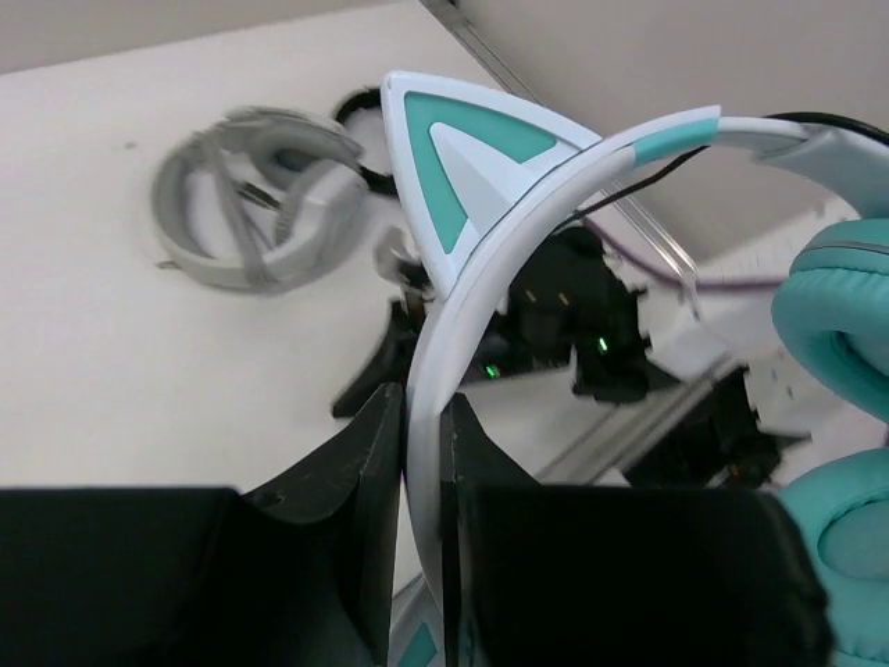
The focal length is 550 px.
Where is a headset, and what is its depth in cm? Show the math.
Pixel: (300, 152)
Edge pixels: (152, 198), (363, 198)
Apparent span = 363 - 152 = 211 px
Physical span ≈ 20.7 cm
Distance from the camera = focal length × physical span / apparent span = 550 × 20.7 / 211 = 54.0 cm
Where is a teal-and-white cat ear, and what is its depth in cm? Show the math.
Pixel: (470, 146)
Edge pixels: (384, 85), (509, 207)
Apparent span = √((509 - 384)² + (207 - 85)²) = 175 px
Physical span ≈ 3.7 cm
Distance from the camera = focal length × physical span / apparent span = 550 × 3.7 / 175 = 11.6 cm
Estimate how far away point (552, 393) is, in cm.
60.4
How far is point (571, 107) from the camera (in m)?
0.874
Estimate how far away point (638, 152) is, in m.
0.122
